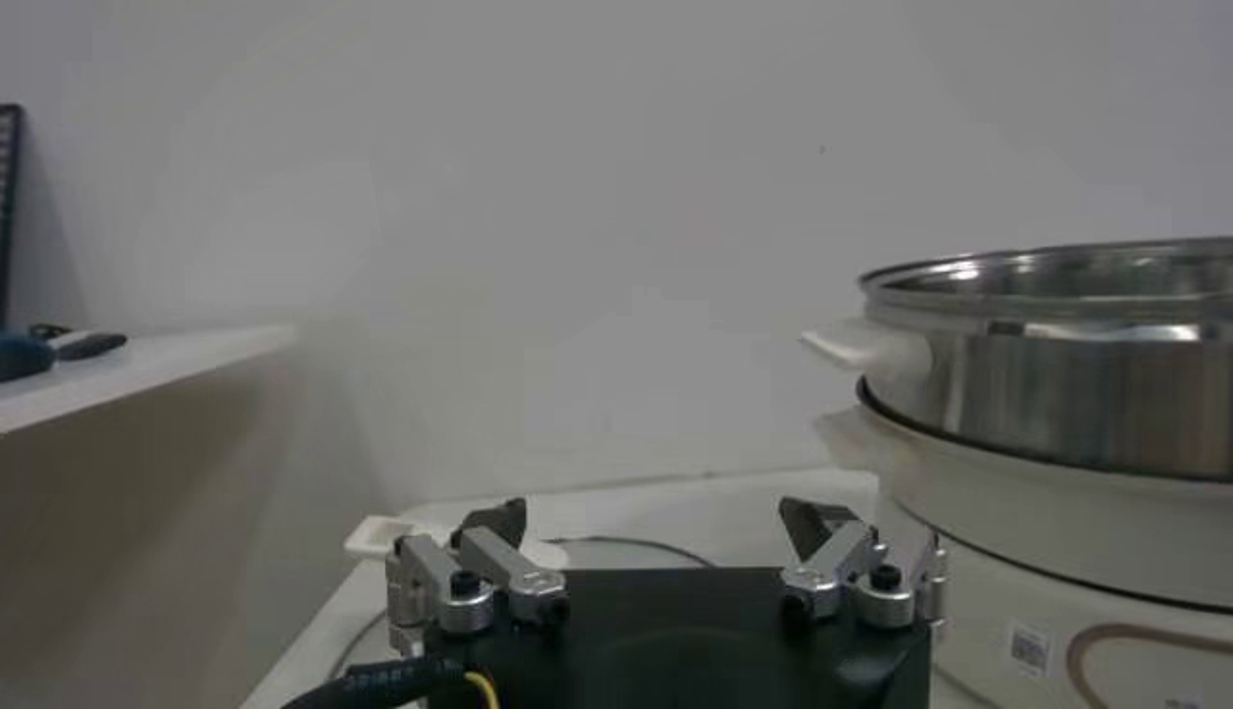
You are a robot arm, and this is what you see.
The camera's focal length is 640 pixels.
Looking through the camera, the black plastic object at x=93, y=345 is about twenty inches away.
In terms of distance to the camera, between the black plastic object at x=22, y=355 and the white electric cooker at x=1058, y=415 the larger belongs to the black plastic object.
